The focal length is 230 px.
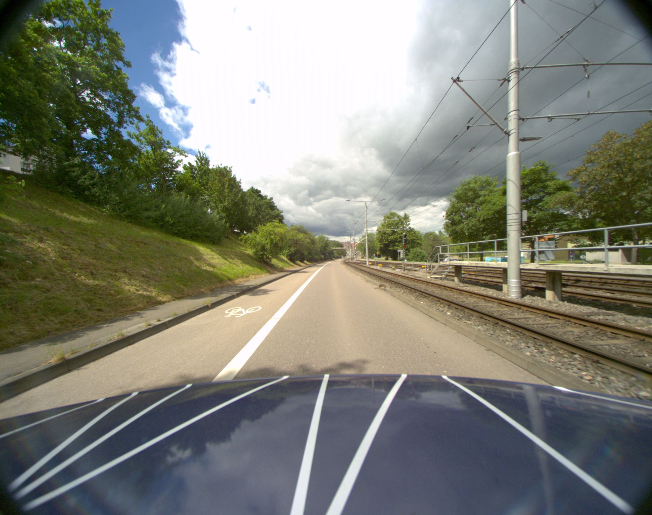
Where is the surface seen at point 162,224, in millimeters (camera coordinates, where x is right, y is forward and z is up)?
(-12057, 16721, 2621)

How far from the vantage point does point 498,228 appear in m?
26.2

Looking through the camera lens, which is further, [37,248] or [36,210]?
[36,210]

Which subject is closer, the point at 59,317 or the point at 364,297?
the point at 59,317

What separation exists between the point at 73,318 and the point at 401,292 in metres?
9.91

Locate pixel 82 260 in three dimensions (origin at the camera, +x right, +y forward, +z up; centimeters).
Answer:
(-791, 741, -1)

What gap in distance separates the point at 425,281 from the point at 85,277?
1488 cm

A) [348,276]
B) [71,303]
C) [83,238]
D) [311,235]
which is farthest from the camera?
[311,235]

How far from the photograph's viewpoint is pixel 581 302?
707cm

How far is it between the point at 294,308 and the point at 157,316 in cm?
393

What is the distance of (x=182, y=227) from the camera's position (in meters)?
17.6

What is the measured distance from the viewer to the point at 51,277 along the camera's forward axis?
19.7 feet

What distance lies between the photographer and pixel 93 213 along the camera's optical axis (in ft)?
42.6

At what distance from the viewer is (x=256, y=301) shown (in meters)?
9.12

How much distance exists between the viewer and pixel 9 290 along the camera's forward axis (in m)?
5.04

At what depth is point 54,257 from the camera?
668cm

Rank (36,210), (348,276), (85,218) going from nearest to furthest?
(36,210)
(85,218)
(348,276)

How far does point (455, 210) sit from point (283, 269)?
22.1 m

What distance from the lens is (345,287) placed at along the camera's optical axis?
40.5ft

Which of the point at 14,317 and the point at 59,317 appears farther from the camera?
the point at 59,317

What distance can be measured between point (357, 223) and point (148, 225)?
28.8m

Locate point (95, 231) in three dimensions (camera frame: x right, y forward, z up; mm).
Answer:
(-9696, 9562, 1170)

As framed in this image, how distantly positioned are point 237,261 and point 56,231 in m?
11.1
